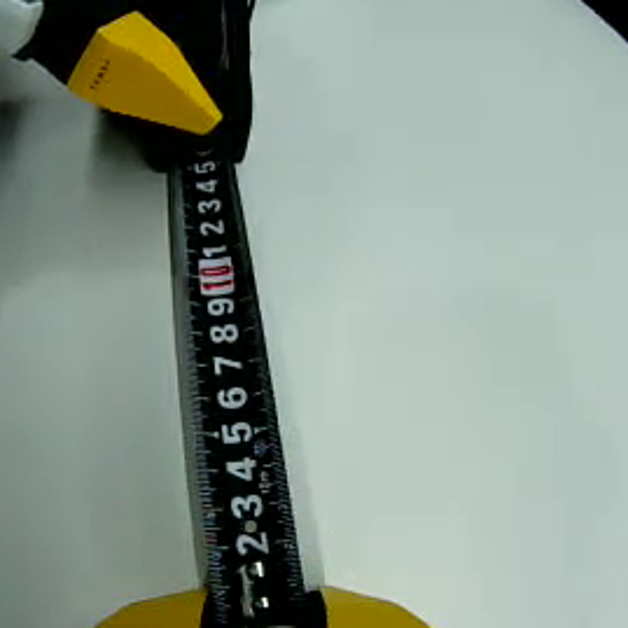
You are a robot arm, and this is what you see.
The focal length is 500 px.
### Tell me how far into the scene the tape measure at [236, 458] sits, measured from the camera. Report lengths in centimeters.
11.9

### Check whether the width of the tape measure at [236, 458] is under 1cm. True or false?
False

